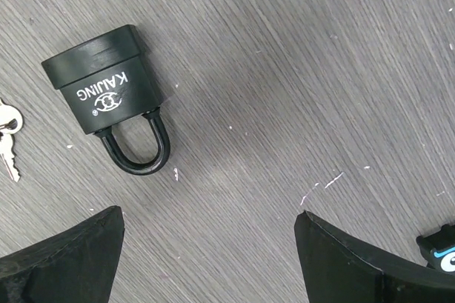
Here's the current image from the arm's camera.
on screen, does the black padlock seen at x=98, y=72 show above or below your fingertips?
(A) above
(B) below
(A) above
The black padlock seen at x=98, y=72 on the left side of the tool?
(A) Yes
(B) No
(A) Yes
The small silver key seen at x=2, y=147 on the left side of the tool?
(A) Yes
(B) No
(A) Yes
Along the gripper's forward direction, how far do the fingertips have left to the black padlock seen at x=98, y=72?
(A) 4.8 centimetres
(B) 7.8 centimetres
(B) 7.8 centimetres
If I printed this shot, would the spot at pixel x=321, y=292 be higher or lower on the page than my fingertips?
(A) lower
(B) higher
(A) lower
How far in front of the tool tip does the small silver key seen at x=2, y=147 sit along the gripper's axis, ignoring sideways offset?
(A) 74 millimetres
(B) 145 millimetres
(A) 74 millimetres
